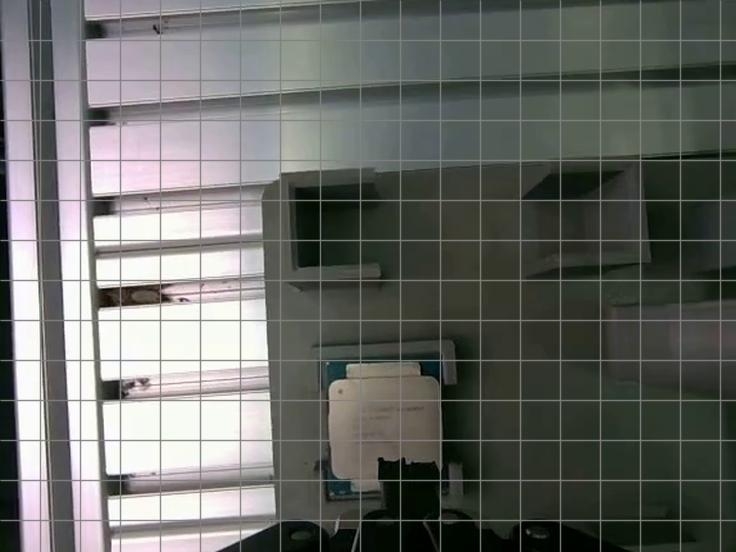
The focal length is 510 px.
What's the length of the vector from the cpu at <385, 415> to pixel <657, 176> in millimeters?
153 millimetres
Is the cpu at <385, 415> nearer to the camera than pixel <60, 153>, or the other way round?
the cpu at <385, 415>
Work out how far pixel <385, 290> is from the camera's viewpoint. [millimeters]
211 millimetres
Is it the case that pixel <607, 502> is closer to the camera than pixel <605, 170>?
no
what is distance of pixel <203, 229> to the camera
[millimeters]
221 millimetres
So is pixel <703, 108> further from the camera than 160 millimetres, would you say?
yes
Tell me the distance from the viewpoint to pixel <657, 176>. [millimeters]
214 millimetres
